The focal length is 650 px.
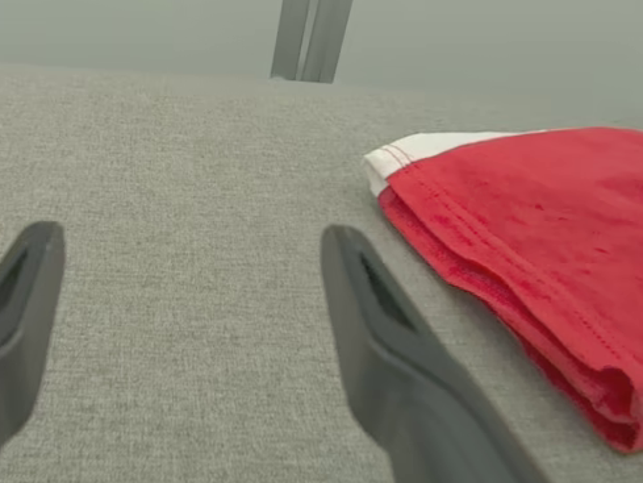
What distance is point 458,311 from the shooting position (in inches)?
11.09

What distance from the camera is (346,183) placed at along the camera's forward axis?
34.3cm

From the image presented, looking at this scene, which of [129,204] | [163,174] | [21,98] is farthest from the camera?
[21,98]

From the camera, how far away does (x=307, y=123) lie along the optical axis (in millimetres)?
402

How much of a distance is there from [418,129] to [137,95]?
0.18 m

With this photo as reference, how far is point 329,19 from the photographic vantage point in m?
0.75

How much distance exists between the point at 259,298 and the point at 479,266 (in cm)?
8.8

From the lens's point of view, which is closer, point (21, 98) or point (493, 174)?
point (493, 174)

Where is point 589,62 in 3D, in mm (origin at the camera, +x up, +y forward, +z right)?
(221, 862, 321)

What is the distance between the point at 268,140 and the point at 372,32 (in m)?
0.45

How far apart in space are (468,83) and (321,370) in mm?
671

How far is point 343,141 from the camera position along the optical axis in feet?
1.27

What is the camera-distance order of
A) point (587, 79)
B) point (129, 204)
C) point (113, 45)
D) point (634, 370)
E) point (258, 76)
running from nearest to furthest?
point (634, 370)
point (129, 204)
point (113, 45)
point (258, 76)
point (587, 79)

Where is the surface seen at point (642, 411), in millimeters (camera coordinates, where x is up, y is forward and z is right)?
(-52, 226, 97)

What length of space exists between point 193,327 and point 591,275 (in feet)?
0.48

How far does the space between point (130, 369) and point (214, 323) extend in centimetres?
3.9

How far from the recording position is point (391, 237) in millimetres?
313

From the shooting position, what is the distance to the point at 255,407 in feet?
0.73

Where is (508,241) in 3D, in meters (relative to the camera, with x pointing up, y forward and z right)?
(0.001, 0.286, 0.074)

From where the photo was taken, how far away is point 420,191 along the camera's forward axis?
30.8 cm

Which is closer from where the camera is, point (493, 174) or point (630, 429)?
point (630, 429)

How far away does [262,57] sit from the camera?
76.9 cm

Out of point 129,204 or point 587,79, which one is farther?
point 587,79
